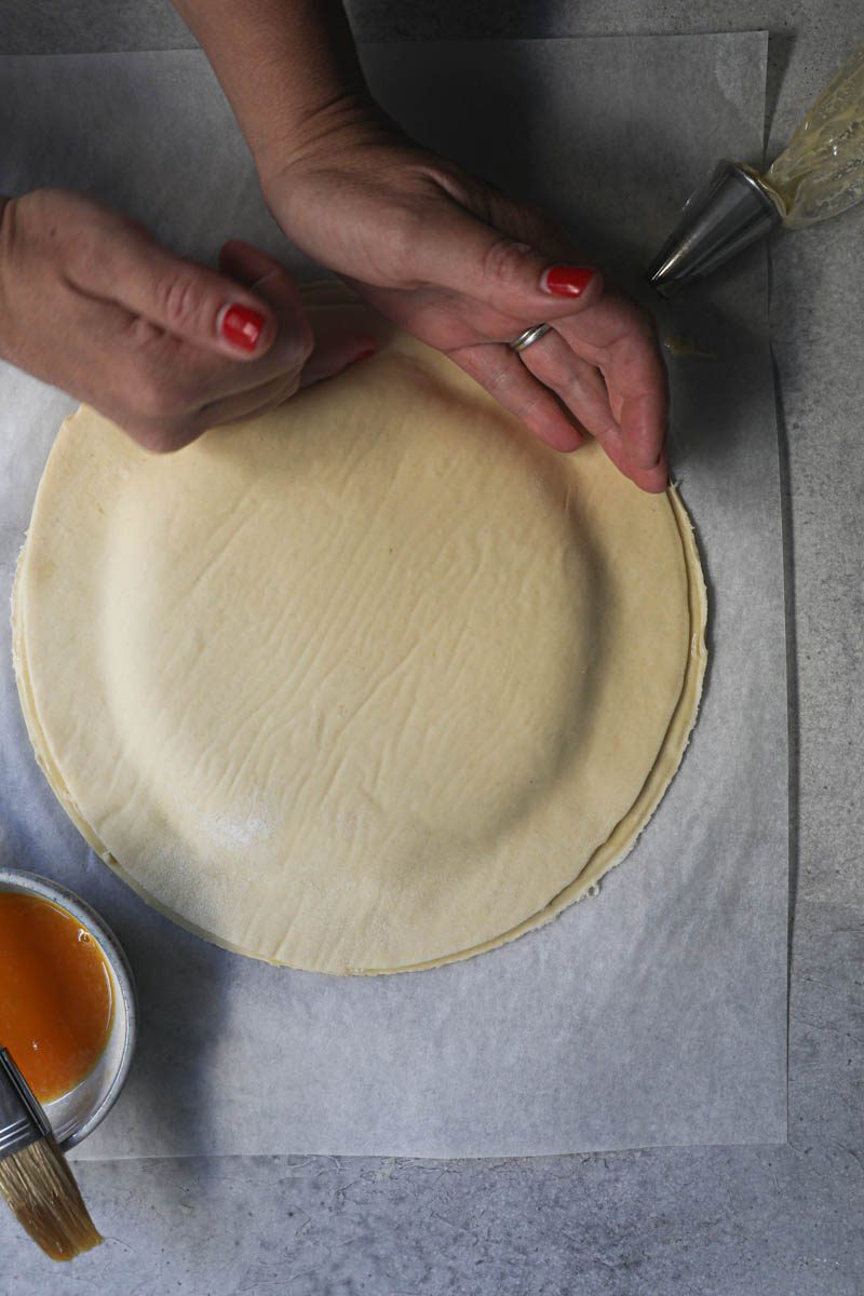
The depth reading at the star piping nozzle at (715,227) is 39.9 centimetres.
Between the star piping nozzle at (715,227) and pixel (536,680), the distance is 17.3 centimetres.
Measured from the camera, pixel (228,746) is 38.4 centimetres away.
